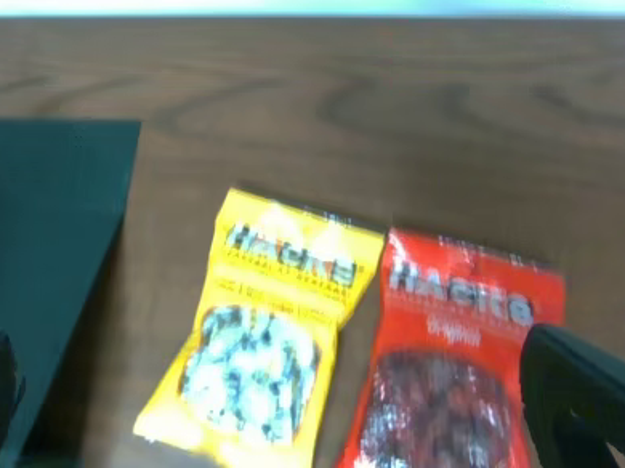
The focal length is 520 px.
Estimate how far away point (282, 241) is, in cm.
35.8
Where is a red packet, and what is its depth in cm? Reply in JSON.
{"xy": [465, 294], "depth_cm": 32.9}
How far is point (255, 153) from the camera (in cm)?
40.7
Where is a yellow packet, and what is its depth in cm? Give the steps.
Position in the image: (234, 409)
Opposite edges: (197, 313), (334, 358)
Span in pixels = √((334 - 197)² + (358 - 313)²) = 144 px
Real span ≈ 9.0 cm
Depth = focal length × real span / span in pixels = 520 × 9.0 / 144 = 32.5 cm
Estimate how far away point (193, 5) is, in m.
0.472
